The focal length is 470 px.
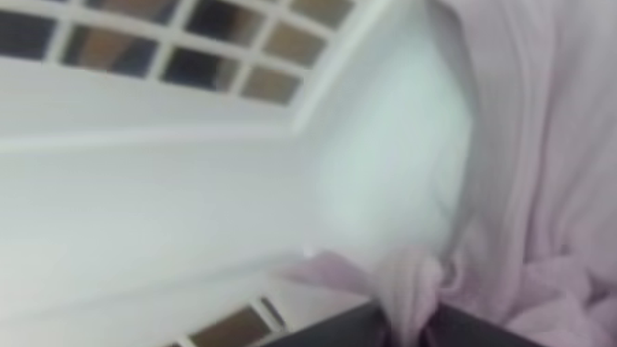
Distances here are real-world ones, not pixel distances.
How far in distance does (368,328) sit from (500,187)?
0.115 meters

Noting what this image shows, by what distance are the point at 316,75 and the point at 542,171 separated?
4.16 inches

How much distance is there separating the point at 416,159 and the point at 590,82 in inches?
3.28

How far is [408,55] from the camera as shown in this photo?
20.6 cm

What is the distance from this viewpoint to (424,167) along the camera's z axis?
204 millimetres

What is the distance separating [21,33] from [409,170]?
166 millimetres

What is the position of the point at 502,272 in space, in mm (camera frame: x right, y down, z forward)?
(75, 39, 170)

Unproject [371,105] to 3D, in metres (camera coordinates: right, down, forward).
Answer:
(0.029, -0.031, 0.215)

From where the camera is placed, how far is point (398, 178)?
0.691ft

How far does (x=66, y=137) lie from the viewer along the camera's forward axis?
15.1 cm

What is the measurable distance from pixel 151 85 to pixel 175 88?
0.035 ft

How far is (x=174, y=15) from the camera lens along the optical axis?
151 millimetres

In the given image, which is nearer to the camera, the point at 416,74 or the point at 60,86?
the point at 60,86

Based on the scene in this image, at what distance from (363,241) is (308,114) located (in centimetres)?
6.5

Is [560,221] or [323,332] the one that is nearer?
[323,332]

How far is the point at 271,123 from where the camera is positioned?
8.27 inches

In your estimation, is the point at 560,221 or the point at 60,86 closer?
the point at 60,86

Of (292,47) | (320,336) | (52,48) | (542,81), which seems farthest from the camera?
(292,47)

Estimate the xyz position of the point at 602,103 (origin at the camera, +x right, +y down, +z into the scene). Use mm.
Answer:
(116, -29, 161)

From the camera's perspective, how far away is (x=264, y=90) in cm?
19.7

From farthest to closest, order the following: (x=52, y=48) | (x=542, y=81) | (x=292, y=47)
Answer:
(x=292, y=47)
(x=542, y=81)
(x=52, y=48)

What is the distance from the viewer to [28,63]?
4.99 inches

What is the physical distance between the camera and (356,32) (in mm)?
202
